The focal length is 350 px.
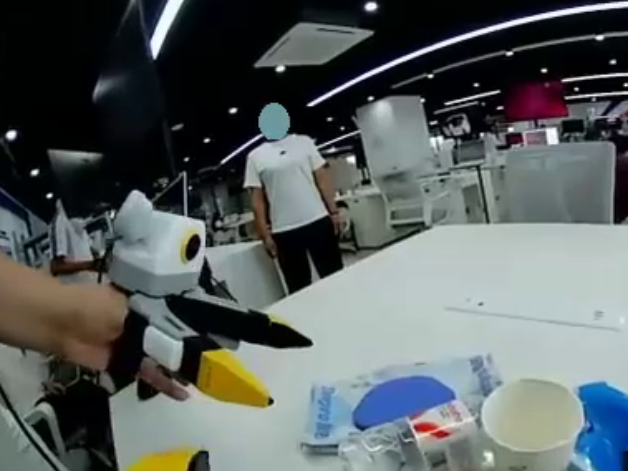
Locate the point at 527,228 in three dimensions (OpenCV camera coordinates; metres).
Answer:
(0.645, -0.043, 0.936)

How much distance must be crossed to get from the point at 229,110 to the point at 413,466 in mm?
5373

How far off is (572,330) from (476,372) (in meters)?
0.157

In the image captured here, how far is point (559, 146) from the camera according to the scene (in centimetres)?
94.0

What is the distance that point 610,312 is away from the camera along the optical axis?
0.362 meters

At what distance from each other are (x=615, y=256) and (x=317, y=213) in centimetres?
163.2

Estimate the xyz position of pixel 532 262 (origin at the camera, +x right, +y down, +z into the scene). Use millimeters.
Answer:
(462, 46, 645)

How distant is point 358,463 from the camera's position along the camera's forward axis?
248 millimetres

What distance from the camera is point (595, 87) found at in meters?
4.072

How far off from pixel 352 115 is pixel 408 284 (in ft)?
17.342

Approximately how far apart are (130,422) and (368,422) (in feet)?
1.447

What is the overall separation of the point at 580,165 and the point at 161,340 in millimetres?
1173

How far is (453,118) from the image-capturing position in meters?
3.495

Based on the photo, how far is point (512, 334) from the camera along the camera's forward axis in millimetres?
411

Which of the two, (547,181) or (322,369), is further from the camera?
(547,181)

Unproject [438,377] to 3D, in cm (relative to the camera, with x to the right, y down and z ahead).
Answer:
(14.5, 16.9, 37.5)

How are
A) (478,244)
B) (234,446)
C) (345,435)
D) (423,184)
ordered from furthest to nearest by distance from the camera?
(423,184) > (478,244) > (234,446) > (345,435)

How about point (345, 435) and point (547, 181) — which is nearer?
point (345, 435)

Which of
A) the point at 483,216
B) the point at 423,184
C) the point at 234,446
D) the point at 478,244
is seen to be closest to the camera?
the point at 234,446

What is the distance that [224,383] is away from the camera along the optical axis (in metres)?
0.194

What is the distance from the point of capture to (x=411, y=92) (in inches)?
214.56

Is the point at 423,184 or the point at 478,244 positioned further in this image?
the point at 423,184

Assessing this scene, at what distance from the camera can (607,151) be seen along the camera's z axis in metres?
0.781
